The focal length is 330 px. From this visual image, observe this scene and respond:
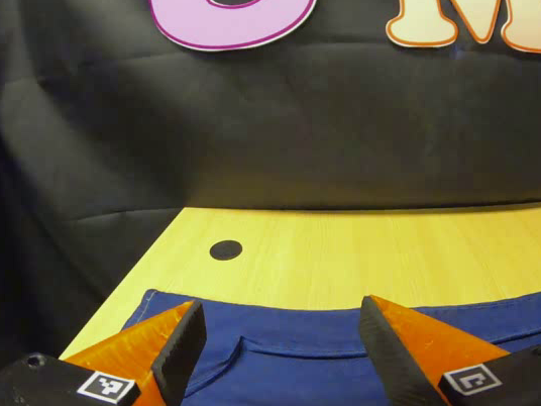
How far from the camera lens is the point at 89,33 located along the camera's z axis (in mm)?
415

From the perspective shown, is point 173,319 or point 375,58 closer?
point 173,319

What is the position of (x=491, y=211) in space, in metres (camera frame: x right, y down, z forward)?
(0.405, 0.029, 0.497)

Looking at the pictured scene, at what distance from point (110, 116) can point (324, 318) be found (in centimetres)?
51.4

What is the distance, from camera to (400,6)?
34.2 centimetres

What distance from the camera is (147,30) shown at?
1.353ft

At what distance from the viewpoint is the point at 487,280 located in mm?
357

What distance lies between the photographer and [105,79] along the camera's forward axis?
47.2 centimetres

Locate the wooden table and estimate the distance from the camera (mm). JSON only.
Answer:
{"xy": [400, 256], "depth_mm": 445}

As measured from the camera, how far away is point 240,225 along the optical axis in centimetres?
57.7

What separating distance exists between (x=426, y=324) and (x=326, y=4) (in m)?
0.437

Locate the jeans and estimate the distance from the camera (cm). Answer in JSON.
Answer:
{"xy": [516, 324], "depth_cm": 25.8}

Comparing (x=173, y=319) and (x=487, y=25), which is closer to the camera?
(x=173, y=319)

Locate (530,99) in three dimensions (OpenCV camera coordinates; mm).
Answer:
(430, -180, 378)

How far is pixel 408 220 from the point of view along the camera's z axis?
52.1cm

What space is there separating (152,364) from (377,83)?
1.496 feet

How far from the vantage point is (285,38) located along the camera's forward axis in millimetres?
395

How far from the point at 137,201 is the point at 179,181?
0.401ft

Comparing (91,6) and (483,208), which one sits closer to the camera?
(91,6)
